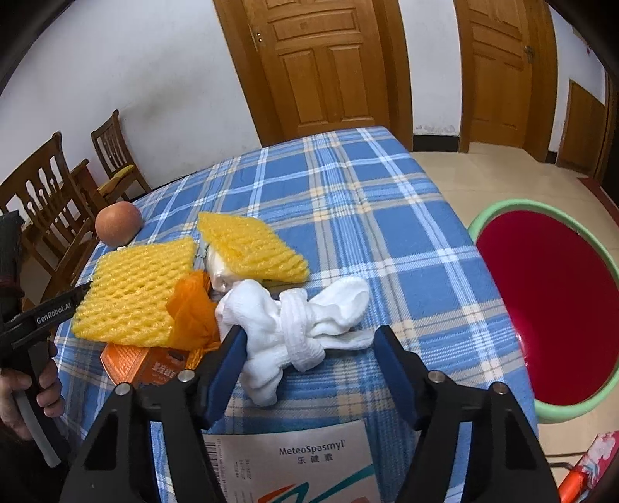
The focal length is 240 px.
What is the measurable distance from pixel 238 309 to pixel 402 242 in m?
0.12

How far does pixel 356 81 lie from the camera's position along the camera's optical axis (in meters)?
1.16

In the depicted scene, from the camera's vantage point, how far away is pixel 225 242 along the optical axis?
14.0 centimetres

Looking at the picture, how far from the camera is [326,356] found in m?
0.13

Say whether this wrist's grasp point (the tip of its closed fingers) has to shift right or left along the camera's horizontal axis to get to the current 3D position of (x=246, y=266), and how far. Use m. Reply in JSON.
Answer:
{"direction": "left", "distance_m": 0.035}

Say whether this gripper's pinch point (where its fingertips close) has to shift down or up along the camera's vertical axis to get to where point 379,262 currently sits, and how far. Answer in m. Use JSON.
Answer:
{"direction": "up", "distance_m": 0.041}

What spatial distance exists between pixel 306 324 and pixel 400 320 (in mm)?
59

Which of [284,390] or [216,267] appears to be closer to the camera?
[284,390]

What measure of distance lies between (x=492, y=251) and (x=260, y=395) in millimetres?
300

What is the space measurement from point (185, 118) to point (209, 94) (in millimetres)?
241

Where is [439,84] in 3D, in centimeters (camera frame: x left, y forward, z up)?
(-76.7, 92.9, 109.0)

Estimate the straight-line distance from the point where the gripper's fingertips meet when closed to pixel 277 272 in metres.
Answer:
0.04

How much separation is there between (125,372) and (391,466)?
0.496ft

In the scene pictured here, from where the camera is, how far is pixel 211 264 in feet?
0.49

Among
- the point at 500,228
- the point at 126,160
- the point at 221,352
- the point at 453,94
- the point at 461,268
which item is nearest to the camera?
the point at 221,352

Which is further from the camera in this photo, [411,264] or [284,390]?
[411,264]

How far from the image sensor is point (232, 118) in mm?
1220

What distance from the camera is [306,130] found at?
1.49 meters

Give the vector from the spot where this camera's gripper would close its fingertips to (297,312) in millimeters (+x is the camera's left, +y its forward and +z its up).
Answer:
(7, -18, 16)

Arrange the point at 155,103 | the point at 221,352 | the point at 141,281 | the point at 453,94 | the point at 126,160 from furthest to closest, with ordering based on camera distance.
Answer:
the point at 126,160 > the point at 155,103 > the point at 453,94 > the point at 141,281 > the point at 221,352

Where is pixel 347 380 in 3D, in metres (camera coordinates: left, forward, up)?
(-0.020, 0.117, -0.060)

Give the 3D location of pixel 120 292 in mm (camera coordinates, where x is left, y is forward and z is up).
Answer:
(112, 107, -14)

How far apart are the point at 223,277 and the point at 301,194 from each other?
0.13m

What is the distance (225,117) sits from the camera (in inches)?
47.53

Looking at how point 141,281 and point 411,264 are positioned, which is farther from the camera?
point 411,264

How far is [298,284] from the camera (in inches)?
6.42

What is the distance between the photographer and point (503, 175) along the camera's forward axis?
1043 millimetres
